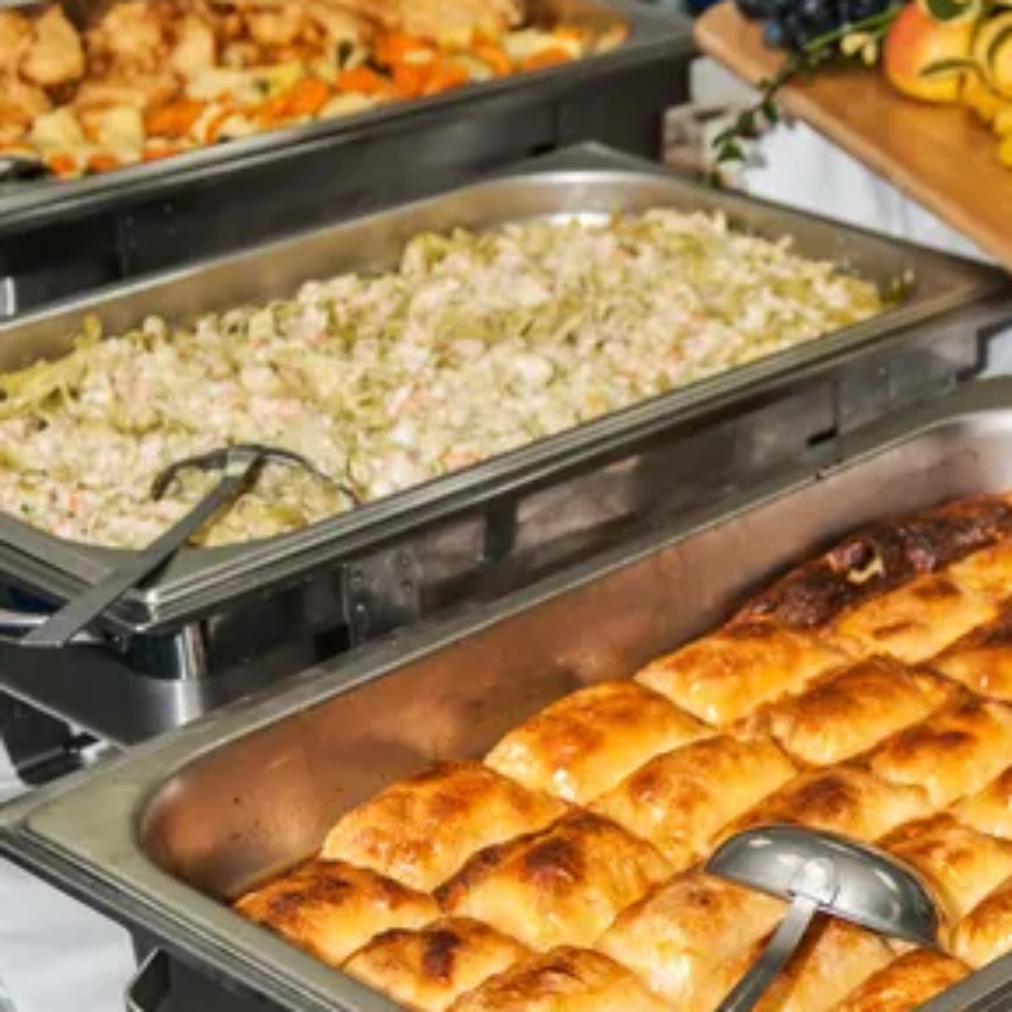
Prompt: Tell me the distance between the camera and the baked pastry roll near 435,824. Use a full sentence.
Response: The baked pastry roll near 435,824 has a depth from the camera of 1.61 m.

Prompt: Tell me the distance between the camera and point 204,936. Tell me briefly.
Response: Point 204,936 has a depth from the camera of 1.48 m.

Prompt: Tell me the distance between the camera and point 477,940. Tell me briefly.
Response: Point 477,940 has a depth from the camera of 1.55 m.

